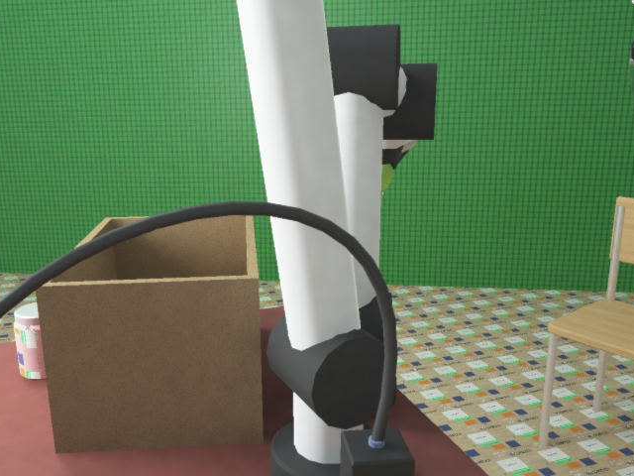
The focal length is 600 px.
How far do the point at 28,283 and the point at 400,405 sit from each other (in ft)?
1.901

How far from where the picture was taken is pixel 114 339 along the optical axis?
706 millimetres

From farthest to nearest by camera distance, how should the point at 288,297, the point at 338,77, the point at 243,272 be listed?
the point at 243,272, the point at 338,77, the point at 288,297

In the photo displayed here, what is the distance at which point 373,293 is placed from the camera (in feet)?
2.699

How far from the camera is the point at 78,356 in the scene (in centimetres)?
70.6

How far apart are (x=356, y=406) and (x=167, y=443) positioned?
0.267 metres

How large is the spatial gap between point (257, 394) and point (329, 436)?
0.418 ft

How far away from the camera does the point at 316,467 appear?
25.91 inches

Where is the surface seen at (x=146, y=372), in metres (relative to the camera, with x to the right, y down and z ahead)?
(-0.208, 0.164, 0.721)

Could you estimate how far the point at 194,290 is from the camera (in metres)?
0.704

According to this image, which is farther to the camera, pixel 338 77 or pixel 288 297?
pixel 338 77

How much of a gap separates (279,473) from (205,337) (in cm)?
17.8

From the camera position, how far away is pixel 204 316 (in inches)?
28.08

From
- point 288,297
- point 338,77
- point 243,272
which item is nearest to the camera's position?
point 288,297

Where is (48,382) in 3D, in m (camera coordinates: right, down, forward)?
(-0.325, 0.174, 0.709)

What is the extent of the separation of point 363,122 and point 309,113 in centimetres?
22.3

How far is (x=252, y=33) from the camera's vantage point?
1.779 feet

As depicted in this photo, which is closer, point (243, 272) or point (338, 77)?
point (338, 77)

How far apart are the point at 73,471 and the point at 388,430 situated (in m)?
0.400

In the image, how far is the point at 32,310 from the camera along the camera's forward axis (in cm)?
91.3

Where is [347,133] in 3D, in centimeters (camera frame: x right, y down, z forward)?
(3.8, -13.4, 77.0)

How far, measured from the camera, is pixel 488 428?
2.290 metres
